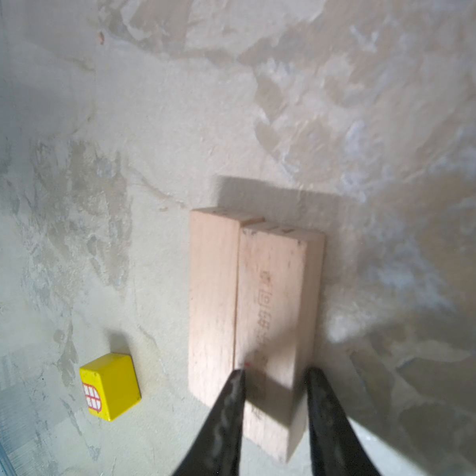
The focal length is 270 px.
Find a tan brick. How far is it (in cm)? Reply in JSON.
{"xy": [272, 288], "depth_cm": 8.4}
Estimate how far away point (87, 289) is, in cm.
19.1
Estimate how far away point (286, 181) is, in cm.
9.3
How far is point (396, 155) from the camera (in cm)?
7.4
